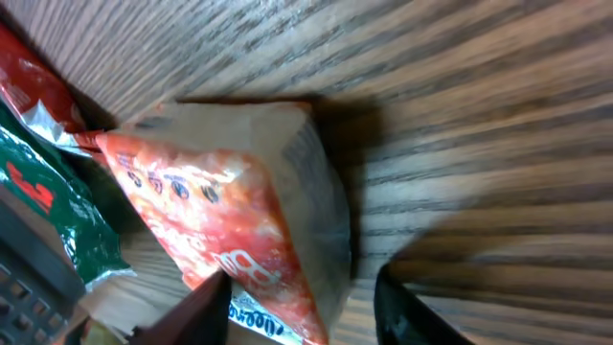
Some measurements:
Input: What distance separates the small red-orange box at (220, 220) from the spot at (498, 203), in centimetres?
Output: 5.8 centimeters
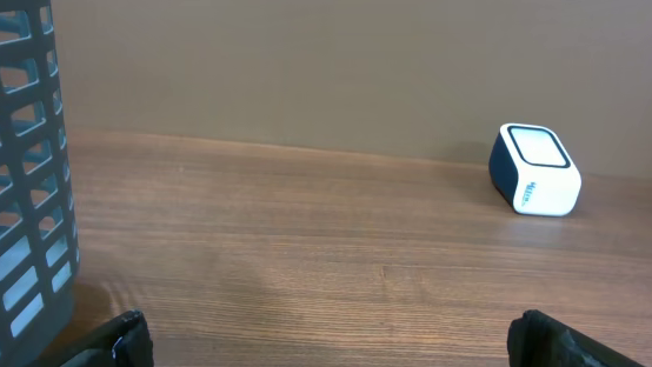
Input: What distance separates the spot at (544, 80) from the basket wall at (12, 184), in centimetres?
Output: 63.6 centimeters
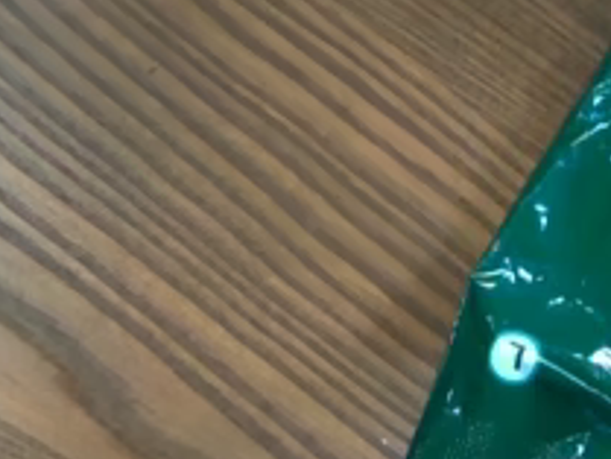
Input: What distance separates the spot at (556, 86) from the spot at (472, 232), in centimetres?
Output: 4.6 centimeters
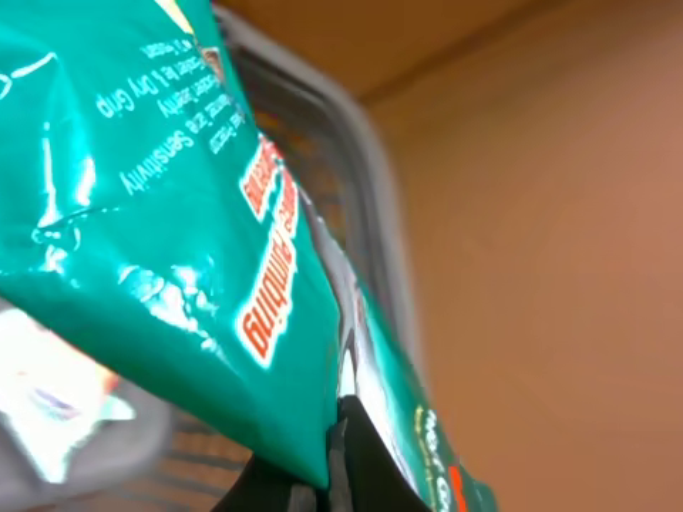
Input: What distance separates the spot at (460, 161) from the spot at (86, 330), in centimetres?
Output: 62.4 centimeters
